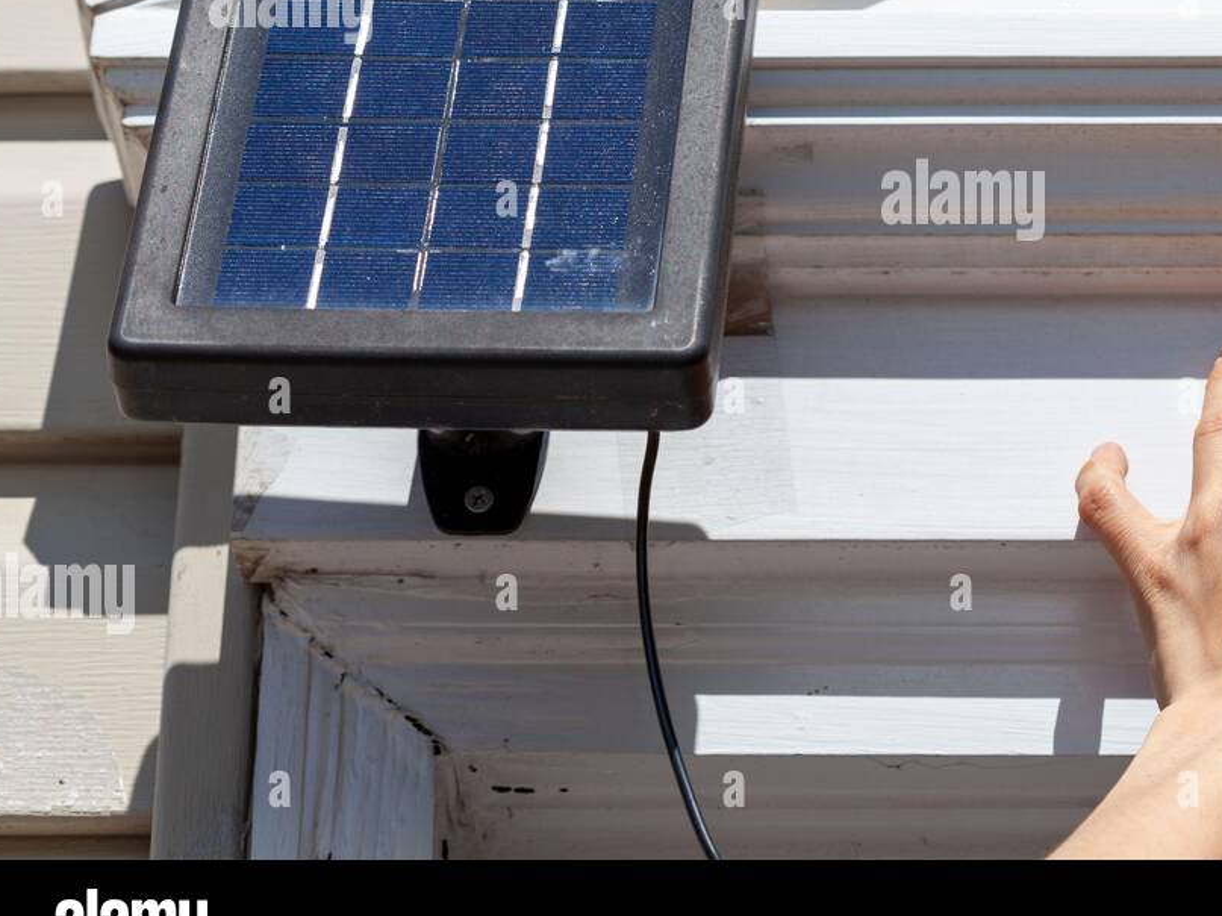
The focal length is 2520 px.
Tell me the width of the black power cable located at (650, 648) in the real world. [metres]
Something like 0.004 m.

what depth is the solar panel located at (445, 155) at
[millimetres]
693 mm from the camera.

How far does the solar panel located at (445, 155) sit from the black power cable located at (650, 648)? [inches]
I'd say 6.2 in.

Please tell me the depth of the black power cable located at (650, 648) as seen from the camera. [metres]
Somewhere near 0.735 m.

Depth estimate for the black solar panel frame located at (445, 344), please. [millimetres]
645 mm.

